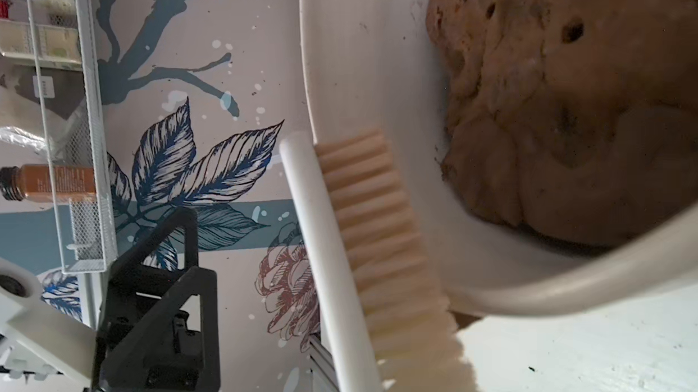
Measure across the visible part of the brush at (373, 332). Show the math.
Physical size ≈ 3.1 cm
Opposite edges: (327, 342), (452, 316)
Size in the image = √((452 − 327)² + (342 − 316)²) = 128 px
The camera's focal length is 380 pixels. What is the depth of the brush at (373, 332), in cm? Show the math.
Depth = focal length × physical size ÷ size in the image = 380 × 3.1 ÷ 128 = 9.2 cm
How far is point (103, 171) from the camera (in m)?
0.551
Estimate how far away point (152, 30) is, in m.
0.612
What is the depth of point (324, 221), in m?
0.091
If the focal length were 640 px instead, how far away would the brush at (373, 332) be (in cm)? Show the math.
Depth = focal length × physical size ÷ size in the image = 640 × 3.1 ÷ 128 = 15.5 cm
